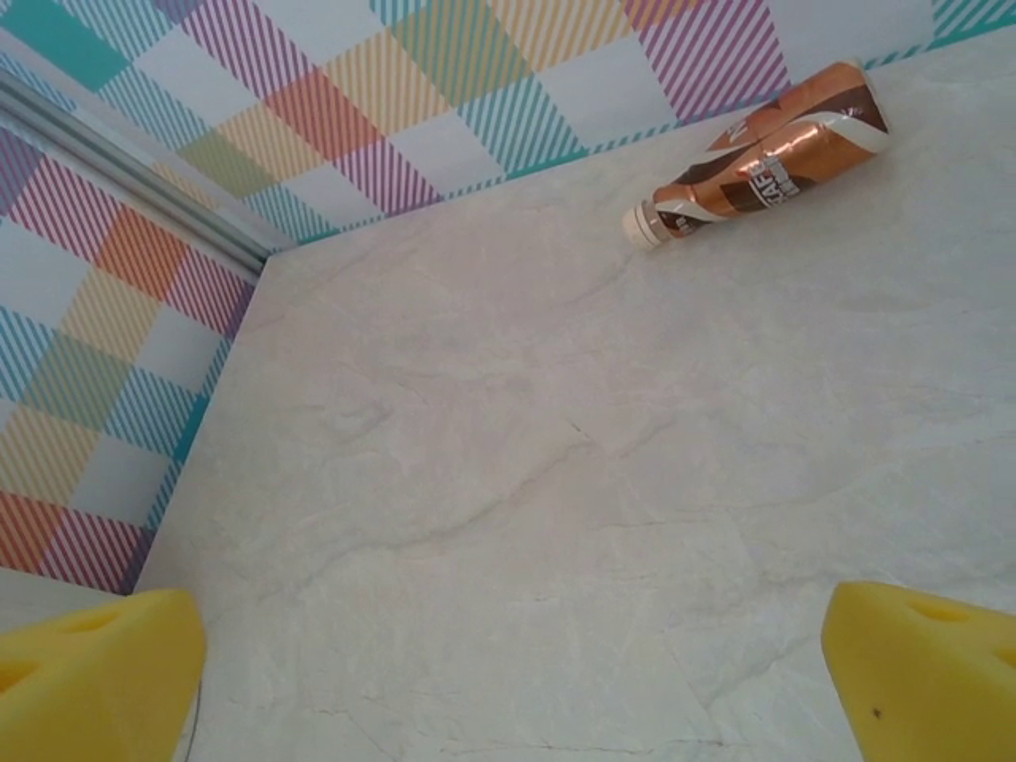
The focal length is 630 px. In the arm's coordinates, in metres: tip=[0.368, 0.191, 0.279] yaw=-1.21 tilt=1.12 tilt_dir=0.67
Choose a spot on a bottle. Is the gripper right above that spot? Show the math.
Bottle: pixel (823, 127)
Spot straight below the gripper: (825, 725)
Error right in the image ~ 0.088 m
Error up in the image ~ 0.288 m
Image right, in the arm's axes = (cos(yaw), sin(yaw)) = (cos(-1.21), sin(-1.21)) = (0.353, -0.936)
Image up, in the arm's axes = (-sin(yaw), cos(yaw)) = (0.936, 0.353)
Move = error right * image right + error up * image up = 0.088 * (0.353, -0.936) + 0.288 * (0.936, 0.353) = (0.301, 0.019) m
Target = tip + move = (0.368, 0.191) + (0.301, 0.019) = (0.669, 0.210) m
Length of the move = sqrt(0.301**2 + 0.019**2) = 0.302 m
Lined up (within 0.02 m)? 0.302 >= 0.02, so no
